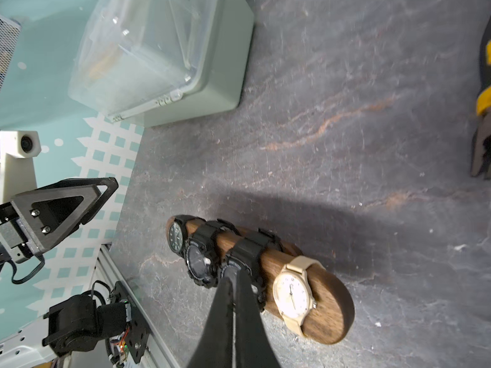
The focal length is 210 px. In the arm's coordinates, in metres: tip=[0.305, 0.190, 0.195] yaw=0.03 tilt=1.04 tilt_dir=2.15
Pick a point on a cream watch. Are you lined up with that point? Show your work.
Cream watch: pixel (293, 296)
Where the gripper would land, going straight down: (318, 280)
Offset right in the picture ≈ -0.018 m
Offset up in the picture ≈ -0.011 m
Picture right, in the arm's axes = (cos(yaw), sin(yaw)) = (cos(0.03), sin(0.03)) = (1.000, 0.030)
Picture up, in the arm's axes = (-sin(yaw), cos(yaw)) = (-0.030, 1.000)
Move = offset right × picture right + offset up × picture up = -0.018 × (1.000, 0.030) + (-0.011) × (-0.030, 1.000) = (-0.018, -0.012) m
Goal = tip + move = (0.305, 0.190) + (-0.018, -0.012) = (0.287, 0.178) m
Distance to move = √((-0.018)² + (-0.012)²) = 0.022 m
Lined up (within 0.02 m)? 0.022 ≥ 0.02, so no
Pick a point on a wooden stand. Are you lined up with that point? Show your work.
Wooden stand: pixel (328, 321)
Where the gripper would land, going straight down: (318, 280)
Offset right in the picture ≈ 0.002 m
Offset up in the picture ≈ -0.026 m
Picture right, in the arm's axes = (cos(yaw), sin(yaw)) = (cos(0.03), sin(0.03)) = (1.000, 0.030)
Picture up, in the arm's axes = (-sin(yaw), cos(yaw)) = (-0.030, 1.000)
Move = offset right × picture right + offset up × picture up = 0.002 × (1.000, 0.030) + (-0.026) × (-0.030, 1.000) = (0.003, -0.026) m
Goal = tip + move = (0.305, 0.190) + (0.003, -0.026) = (0.308, 0.164) m
Distance to move = √(0.003² + (-0.026)²) = 0.026 m
Lined up (within 0.02 m)? 0.026 ≥ 0.02, so no
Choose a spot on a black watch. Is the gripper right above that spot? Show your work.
Black watch: pixel (177, 236)
Where the gripper would land, going straight down: (318, 280)
Offset right in the picture ≈ -0.185 m
Offset up in the picture ≈ 0.041 m
Picture right, in the arm's axes = (cos(yaw), sin(yaw)) = (cos(0.03), sin(0.03)) = (1.000, 0.030)
Picture up, in the arm's axes = (-sin(yaw), cos(yaw)) = (-0.030, 1.000)
Move = offset right × picture right + offset up × picture up = -0.185 × (1.000, 0.030) + 0.041 × (-0.030, 1.000) = (-0.186, 0.035) m
Goal = tip + move = (0.305, 0.190) + (-0.186, 0.035) = (0.119, 0.225) m
Distance to move = √((-0.186)² + 0.035²) = 0.189 m
Lined up (within 0.02 m)? 0.189 ≥ 0.02, so no
